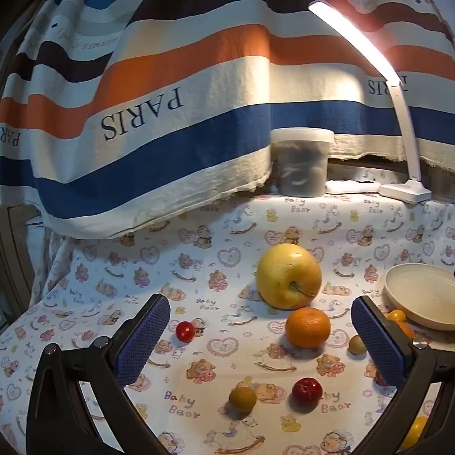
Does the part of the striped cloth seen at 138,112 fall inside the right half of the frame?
no
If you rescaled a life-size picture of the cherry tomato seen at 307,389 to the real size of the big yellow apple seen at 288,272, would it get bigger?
yes
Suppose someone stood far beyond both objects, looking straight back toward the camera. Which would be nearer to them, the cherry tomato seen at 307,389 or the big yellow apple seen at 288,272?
the big yellow apple
